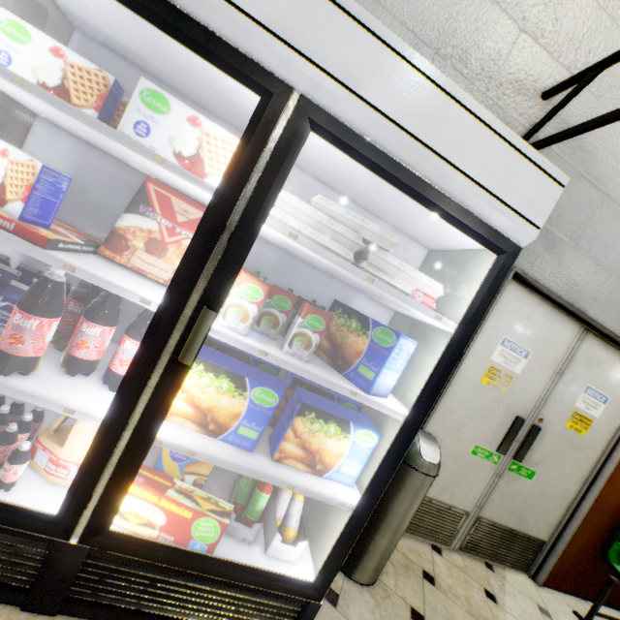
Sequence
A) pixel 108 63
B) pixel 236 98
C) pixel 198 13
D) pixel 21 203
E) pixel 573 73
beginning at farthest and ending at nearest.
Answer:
pixel 573 73 > pixel 108 63 > pixel 236 98 > pixel 21 203 > pixel 198 13

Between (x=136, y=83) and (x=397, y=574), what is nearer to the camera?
(x=136, y=83)

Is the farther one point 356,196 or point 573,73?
point 573,73

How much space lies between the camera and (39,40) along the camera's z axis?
1.06 meters

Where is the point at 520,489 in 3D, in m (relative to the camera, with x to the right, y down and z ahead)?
(1.89, 1.61, 2.78)

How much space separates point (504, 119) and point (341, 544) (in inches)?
105

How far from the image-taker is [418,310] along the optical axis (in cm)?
122

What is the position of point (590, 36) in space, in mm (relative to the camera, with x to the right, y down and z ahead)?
(1891, -1845, 2090)

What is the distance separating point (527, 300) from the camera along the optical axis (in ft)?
8.05

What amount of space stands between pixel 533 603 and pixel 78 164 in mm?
4488

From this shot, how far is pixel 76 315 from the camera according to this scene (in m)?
1.29

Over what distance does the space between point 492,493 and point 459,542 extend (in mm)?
534

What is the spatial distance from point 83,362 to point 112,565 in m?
0.76

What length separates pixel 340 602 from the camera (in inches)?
68.2

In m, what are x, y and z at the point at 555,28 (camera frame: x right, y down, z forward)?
(1.61, -1.85, 2.04)

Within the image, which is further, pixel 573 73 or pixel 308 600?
pixel 573 73

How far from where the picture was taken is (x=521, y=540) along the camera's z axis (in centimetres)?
289

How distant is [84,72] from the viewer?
3.61 ft

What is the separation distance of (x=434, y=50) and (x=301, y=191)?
1.28 meters

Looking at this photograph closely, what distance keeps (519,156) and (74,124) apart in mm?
1570

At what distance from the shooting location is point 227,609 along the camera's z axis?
1286 millimetres

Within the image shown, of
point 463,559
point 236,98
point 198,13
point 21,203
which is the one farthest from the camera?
point 463,559

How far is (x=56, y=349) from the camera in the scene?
4.28ft
